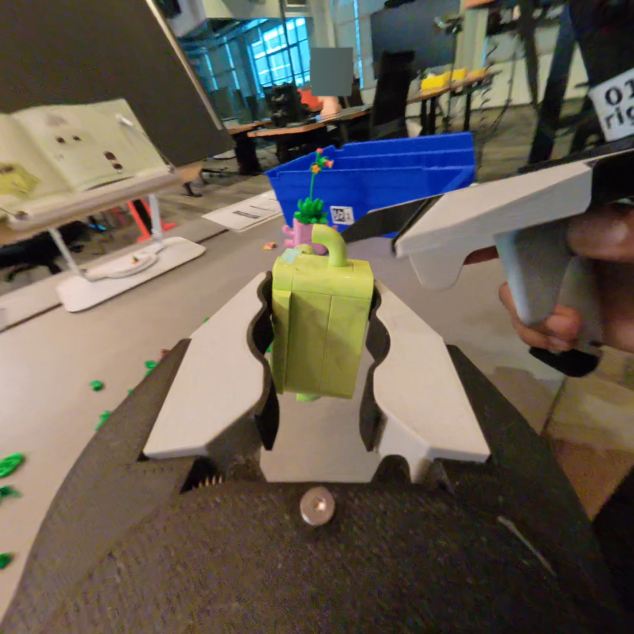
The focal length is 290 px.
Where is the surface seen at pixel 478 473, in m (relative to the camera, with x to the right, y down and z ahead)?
(0.032, 0.031, 0.059)

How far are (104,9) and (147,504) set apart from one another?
630 mm

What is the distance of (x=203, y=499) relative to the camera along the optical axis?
5.2 cm

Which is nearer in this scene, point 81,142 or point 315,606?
point 315,606

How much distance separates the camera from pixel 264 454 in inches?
8.21

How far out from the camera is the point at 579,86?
259.2cm

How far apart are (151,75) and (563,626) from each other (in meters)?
0.629

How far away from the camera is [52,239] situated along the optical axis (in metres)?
1.720

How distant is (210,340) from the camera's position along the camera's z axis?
94 mm

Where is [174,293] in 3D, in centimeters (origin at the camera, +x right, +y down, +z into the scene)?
(-20.6, -3.6, 42.7)

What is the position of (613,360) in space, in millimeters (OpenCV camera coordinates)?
(221, 31, 214)

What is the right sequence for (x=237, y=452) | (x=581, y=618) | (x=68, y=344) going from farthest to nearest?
(x=68, y=344) > (x=237, y=452) > (x=581, y=618)

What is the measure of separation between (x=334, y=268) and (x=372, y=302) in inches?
0.86

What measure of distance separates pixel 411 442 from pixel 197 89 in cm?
60.8

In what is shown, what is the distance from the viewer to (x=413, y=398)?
0.244 feet

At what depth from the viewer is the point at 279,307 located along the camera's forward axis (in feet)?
0.385

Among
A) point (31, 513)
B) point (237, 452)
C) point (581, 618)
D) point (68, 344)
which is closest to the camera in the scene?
point (581, 618)

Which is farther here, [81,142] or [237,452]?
[81,142]

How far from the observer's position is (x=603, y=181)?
0.298 ft

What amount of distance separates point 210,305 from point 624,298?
1.244 feet

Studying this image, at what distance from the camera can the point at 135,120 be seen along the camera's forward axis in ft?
1.380

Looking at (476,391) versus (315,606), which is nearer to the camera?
(315,606)

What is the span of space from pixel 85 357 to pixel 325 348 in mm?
345
